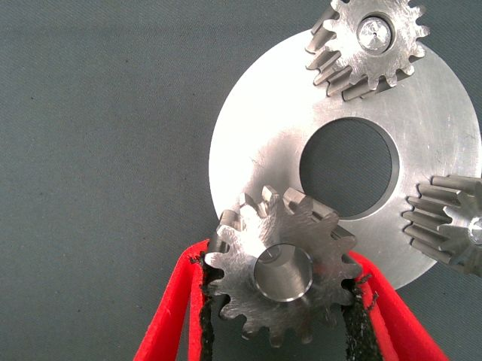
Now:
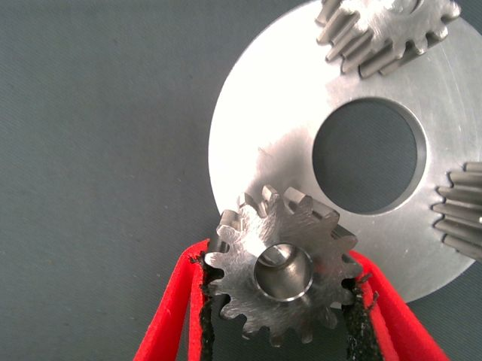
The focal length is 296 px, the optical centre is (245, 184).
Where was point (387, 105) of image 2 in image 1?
[367, 124]
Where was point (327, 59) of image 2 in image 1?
[314, 83]
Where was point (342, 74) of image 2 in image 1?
[327, 96]
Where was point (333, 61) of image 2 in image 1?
[319, 85]
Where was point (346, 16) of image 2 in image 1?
[329, 52]
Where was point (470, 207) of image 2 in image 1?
[433, 216]
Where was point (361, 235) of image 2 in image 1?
hidden
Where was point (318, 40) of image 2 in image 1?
[307, 67]
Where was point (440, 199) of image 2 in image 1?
[410, 208]
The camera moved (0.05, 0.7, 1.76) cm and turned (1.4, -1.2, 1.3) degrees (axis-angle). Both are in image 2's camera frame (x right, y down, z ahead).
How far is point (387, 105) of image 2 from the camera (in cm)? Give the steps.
Match in image 1: (367, 124)
Lens distortion: small
Corrected for the turn = (367, 124) rotated by (-1.4, 1.2, -1.3) degrees = (372, 128)
Parallax in y = 128 - 105 = 23 px
Pixels from centre = 128 - 184 = -56 px
Depth = (focal length × move down - pixels from centre × move ahead) / parallax = (296 × 0.7 - (-56) × 1.76) / 23 = (207.2 - (-98.56)) / 23 = 305.76 / 23 = 13.3 cm
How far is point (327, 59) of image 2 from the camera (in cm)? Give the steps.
Match in image 1: (314, 83)
Lens distortion: small
Corrected for the turn = (314, 83) rotated by (-1.4, 1.2, -1.3) degrees = (318, 89)
Parallax in y = 89 - 59 = 30 px
Pixels from centre = 89 - 184 = -95 px
Depth = (focal length × move down - pixels from centre × move ahead) / parallax = (296 × 0.7 - (-95) × 1.76) / 30 = (207.2 - (-167.2)) / 30 = 374.4 / 30 = 12.5 cm
